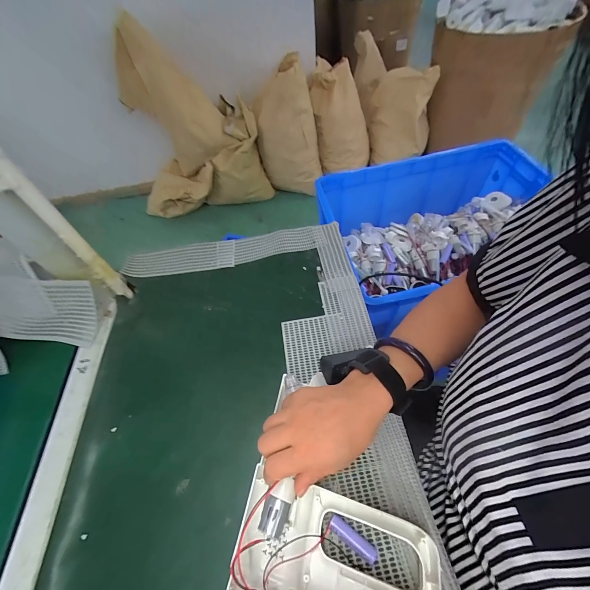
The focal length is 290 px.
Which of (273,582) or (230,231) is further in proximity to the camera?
(230,231)

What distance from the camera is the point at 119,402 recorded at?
0.39m

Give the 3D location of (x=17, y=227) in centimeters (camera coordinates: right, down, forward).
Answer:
(-34.9, -8.5, 35.8)

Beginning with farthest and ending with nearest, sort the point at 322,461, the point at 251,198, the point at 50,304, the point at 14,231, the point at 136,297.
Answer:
1. the point at 251,198
2. the point at 136,297
3. the point at 50,304
4. the point at 14,231
5. the point at 322,461

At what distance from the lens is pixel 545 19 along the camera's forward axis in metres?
1.14

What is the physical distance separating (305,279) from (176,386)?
255 millimetres

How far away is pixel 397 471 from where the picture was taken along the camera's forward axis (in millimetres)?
319

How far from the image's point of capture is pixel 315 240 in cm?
52.9

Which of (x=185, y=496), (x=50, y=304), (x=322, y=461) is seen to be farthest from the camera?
(x=50, y=304)

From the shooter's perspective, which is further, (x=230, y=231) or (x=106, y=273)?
(x=230, y=231)

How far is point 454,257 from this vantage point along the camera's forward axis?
0.64 m

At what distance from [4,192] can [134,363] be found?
10.16 inches

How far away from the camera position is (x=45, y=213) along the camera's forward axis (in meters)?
0.36

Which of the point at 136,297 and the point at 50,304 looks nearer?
the point at 50,304

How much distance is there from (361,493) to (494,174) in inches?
33.41

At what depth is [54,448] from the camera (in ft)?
1.17

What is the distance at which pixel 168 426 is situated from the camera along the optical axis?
14.63 inches

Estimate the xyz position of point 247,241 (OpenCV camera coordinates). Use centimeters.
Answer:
(-9.2, -10.3, 54.6)

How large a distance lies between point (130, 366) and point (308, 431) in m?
0.30

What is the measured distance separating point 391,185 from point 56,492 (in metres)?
0.87

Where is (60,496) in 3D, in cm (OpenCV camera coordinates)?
(-26.7, 23.0, 32.5)

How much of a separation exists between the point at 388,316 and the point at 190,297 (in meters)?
0.38

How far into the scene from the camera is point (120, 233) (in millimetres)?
1853
